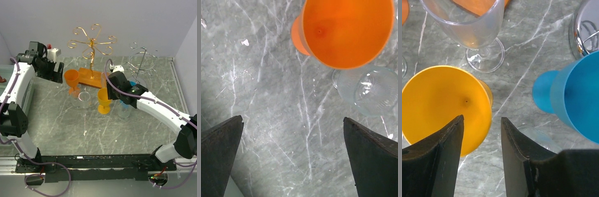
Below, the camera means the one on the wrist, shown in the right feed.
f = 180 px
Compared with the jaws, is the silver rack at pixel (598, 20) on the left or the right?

right

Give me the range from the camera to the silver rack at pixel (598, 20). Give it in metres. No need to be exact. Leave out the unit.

0.28

